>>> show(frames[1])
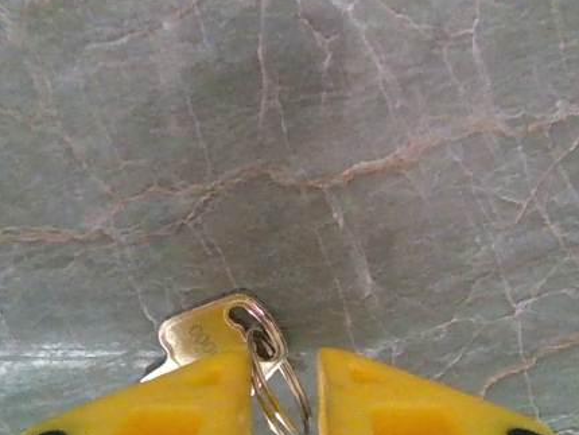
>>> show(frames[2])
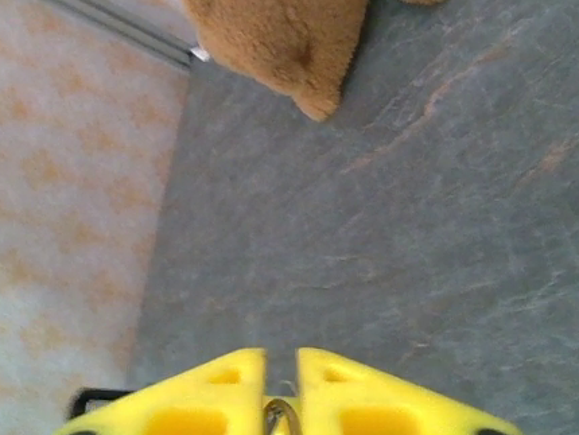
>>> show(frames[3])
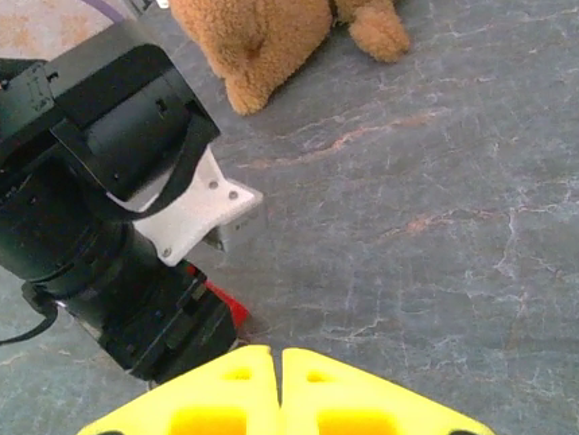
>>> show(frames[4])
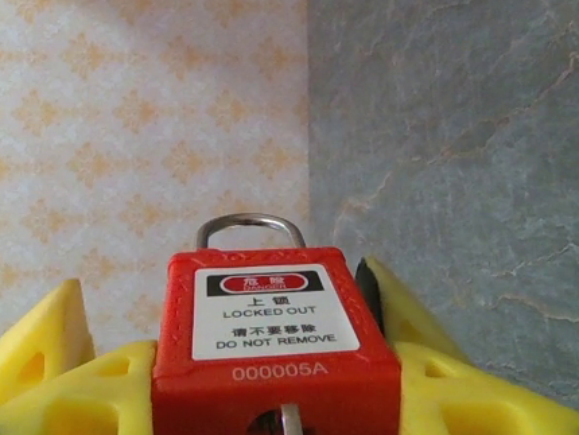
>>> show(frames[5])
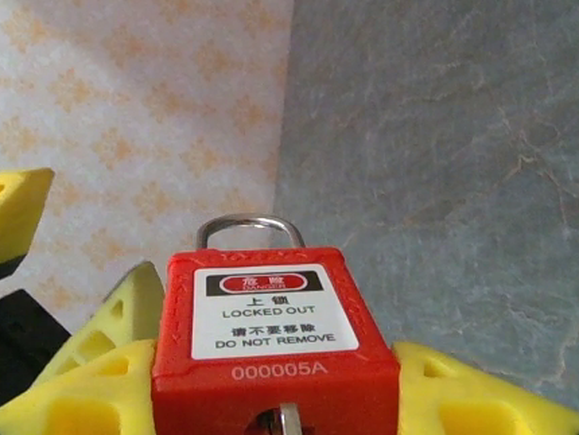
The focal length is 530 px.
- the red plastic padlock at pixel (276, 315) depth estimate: 9.1 cm
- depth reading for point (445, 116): 38.3 cm
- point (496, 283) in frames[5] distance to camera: 33.0 cm
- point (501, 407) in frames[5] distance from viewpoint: 7.1 cm
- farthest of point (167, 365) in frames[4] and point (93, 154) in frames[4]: Point (93, 154) in frames[4]
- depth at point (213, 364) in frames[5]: 8.3 cm
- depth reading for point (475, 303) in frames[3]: 32.0 cm
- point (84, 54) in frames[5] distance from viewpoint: 68.8 cm
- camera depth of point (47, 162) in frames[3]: 22.7 cm
